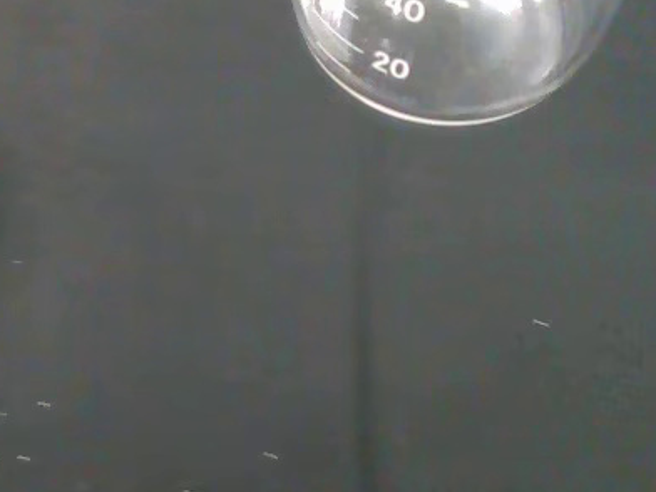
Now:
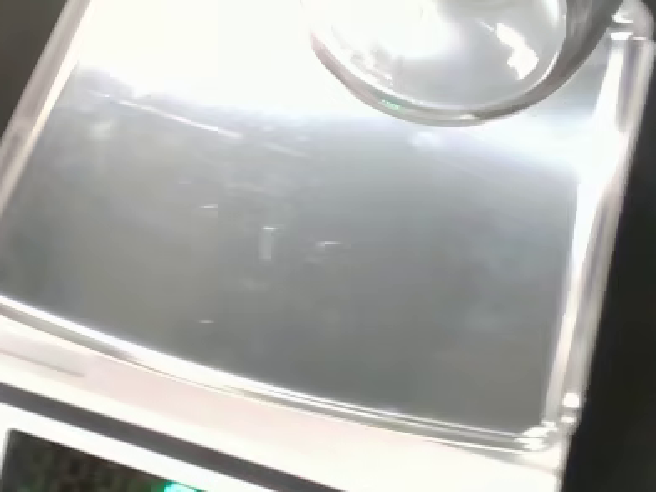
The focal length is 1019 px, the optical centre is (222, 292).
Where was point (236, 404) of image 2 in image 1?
out of view
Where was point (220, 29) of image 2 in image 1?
out of view
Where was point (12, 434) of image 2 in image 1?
out of view
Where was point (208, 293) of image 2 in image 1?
out of view
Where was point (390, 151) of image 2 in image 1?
out of view
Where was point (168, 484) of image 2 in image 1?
out of view
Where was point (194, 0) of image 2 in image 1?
out of view
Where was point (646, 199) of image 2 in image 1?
out of view
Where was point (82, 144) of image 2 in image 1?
out of view
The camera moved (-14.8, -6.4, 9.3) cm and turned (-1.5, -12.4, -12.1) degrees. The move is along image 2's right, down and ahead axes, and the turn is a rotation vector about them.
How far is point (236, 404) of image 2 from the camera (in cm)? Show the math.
Match in image 1: out of view, so can't triangulate
Depth ~ 29.6 cm
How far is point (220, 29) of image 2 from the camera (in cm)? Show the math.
Match in image 1: out of view, so can't triangulate
Depth ~ 34.8 cm
